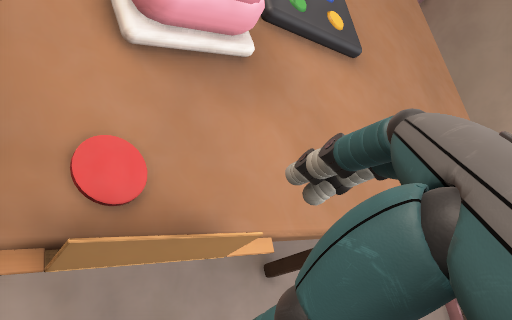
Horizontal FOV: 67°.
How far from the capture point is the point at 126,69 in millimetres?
362

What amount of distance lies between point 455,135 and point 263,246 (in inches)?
12.40

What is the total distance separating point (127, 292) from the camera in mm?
1055

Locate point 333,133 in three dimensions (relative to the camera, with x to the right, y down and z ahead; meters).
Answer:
(0.109, -0.037, 0.539)

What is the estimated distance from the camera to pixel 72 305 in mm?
961

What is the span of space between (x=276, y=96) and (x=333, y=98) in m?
0.13

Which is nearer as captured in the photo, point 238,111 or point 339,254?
point 339,254

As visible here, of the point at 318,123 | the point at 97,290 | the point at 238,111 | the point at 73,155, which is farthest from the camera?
the point at 97,290

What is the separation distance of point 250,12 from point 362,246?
1.260 ft

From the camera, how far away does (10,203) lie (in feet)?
0.85

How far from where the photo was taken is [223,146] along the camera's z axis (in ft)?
1.31

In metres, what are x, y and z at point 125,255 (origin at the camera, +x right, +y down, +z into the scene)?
(-0.093, 0.068, 0.272)

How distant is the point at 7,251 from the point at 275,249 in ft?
4.11

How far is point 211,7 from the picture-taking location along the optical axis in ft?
1.26

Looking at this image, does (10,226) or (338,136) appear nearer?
(338,136)

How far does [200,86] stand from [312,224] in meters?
0.20

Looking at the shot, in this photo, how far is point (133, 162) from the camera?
0.32 metres

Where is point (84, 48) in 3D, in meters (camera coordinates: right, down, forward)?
(-0.153, -0.100, 0.343)

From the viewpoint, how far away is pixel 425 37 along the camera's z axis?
0.99 metres

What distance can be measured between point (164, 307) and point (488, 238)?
1.16 metres

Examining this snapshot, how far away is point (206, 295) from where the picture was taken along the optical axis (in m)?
1.20

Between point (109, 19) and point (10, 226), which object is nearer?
point (10, 226)

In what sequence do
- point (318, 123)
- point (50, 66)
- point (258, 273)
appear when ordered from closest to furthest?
point (50, 66), point (318, 123), point (258, 273)
